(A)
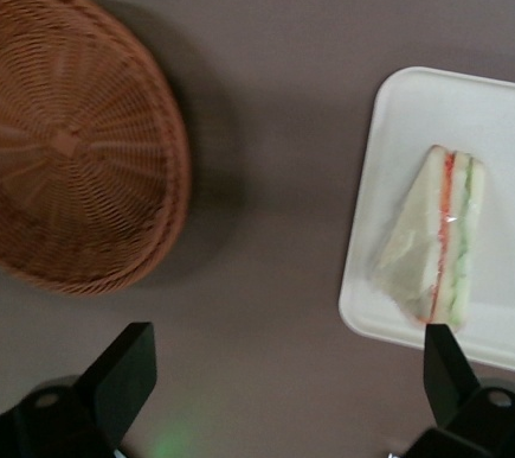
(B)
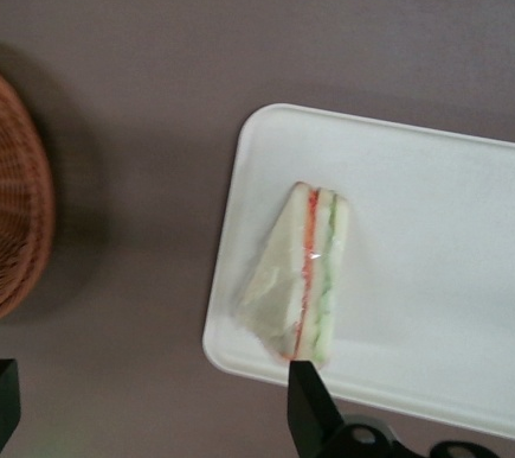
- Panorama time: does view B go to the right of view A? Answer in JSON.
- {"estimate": "yes"}
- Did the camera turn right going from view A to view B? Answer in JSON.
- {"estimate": "yes"}
